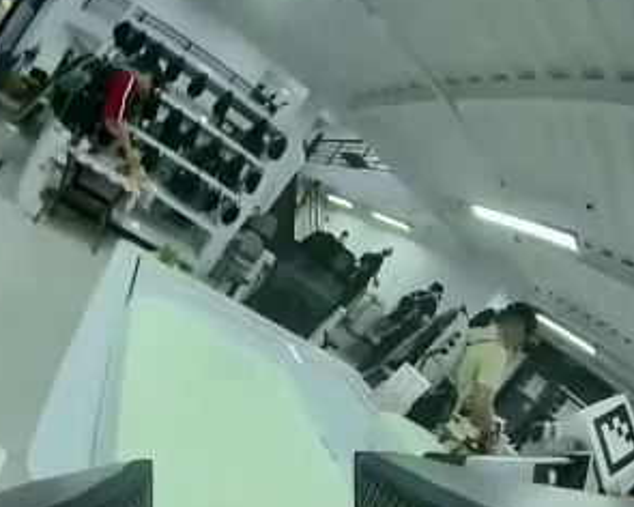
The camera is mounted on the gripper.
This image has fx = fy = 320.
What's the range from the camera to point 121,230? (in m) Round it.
2.91 meters

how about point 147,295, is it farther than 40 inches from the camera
no

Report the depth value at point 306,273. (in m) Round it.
1.89 meters

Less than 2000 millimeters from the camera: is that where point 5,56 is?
no

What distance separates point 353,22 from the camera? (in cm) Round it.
272 centimeters

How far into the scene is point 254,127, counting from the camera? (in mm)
3131 millimeters

